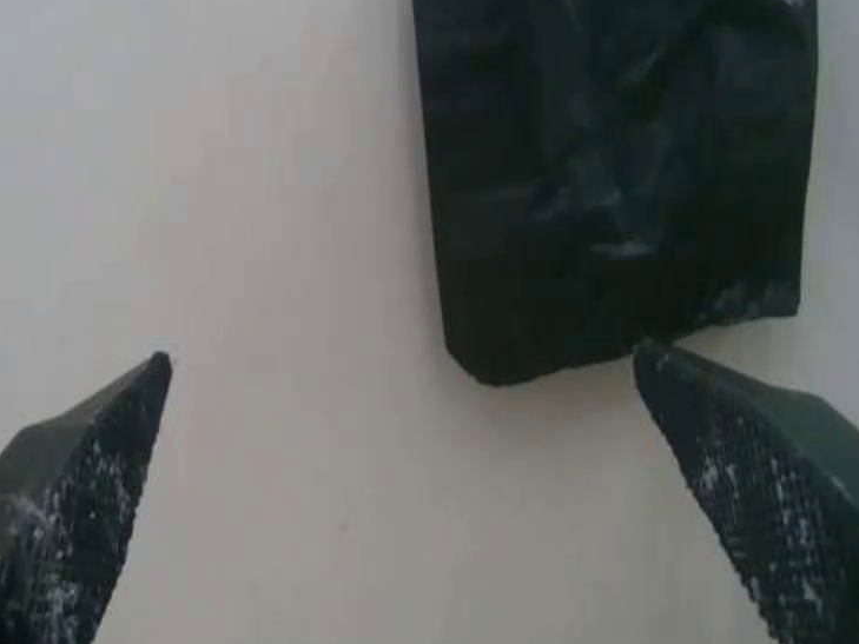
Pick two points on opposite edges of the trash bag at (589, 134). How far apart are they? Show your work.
Real size ≈ 29.0 cm
Edges: (425, 134), (811, 134)
Size in the image = 811 - 425 = 386 px
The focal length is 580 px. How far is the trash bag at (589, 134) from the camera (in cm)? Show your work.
Depth = focal length · real size / size in the image = 580 · 29.0 / 386 = 43.6 cm
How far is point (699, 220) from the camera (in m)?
0.445
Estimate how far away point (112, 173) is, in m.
0.465
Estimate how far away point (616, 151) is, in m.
0.431
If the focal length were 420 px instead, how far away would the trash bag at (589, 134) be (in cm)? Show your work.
Depth = focal length · real size / size in the image = 420 · 29.0 / 386 = 31.6 cm
